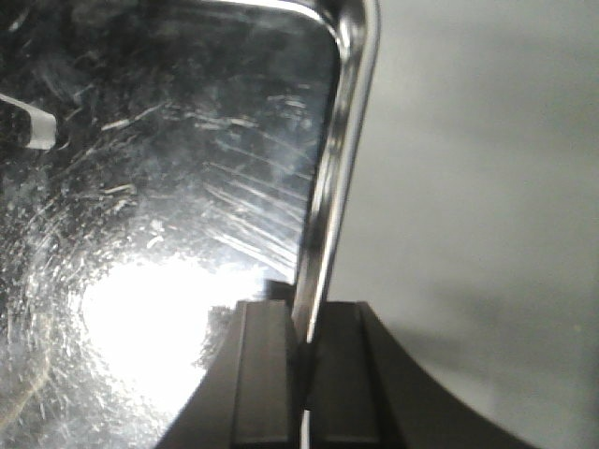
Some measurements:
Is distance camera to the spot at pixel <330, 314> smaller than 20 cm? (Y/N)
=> Y
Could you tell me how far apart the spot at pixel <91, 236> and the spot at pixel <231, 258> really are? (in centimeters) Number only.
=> 4
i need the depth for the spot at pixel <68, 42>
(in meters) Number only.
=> 0.15
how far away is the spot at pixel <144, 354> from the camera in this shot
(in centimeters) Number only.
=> 14
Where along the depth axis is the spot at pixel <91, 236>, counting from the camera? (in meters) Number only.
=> 0.14
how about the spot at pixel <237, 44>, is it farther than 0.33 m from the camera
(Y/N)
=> N
